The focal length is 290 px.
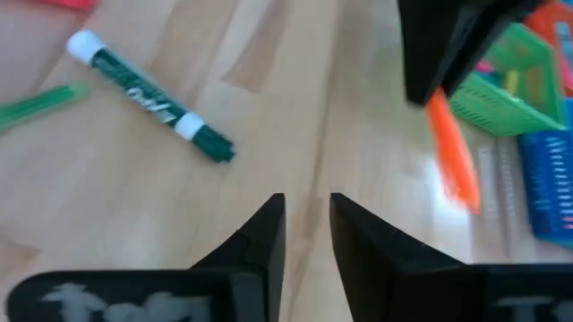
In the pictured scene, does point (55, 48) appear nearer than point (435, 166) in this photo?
Yes

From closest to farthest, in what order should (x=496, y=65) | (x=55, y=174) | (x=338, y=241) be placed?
(x=338, y=241) → (x=55, y=174) → (x=496, y=65)

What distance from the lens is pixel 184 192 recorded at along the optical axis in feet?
0.606

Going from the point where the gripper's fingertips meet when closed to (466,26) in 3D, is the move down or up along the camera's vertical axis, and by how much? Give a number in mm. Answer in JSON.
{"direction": "up", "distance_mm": 79}

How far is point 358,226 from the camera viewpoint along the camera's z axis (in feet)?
0.255

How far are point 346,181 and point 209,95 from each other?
0.406 feet

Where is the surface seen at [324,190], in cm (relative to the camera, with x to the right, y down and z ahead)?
(3.0, 2.5, 22.3)

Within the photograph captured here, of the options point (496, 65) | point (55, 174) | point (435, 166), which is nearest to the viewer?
point (55, 174)

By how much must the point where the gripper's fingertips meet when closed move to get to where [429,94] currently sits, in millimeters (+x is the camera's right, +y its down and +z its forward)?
(67, -53, 46)

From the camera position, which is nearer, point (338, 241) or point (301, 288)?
point (338, 241)

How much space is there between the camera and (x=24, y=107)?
16.1cm

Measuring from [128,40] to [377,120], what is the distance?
209mm

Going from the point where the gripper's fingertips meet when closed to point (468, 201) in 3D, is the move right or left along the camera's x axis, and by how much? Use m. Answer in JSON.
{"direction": "right", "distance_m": 0.084}

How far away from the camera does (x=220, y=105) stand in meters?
0.213

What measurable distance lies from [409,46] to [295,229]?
13.4cm

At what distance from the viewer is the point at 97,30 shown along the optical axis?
0.196 m

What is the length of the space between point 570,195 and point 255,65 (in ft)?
1.034

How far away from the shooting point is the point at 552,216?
0.926 feet

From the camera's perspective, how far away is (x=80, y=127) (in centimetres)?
17.4

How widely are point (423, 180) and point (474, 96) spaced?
0.307 feet

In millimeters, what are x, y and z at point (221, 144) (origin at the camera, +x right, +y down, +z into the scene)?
(-41, -9, 189)

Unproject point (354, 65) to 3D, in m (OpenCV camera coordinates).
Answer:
(0.067, -0.088, 0.277)

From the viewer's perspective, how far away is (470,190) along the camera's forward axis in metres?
0.149

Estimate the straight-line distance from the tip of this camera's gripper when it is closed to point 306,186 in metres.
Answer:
0.109

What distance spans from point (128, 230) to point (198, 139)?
2.61 inches

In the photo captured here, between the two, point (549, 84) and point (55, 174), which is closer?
point (55, 174)

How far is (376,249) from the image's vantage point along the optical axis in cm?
6.6
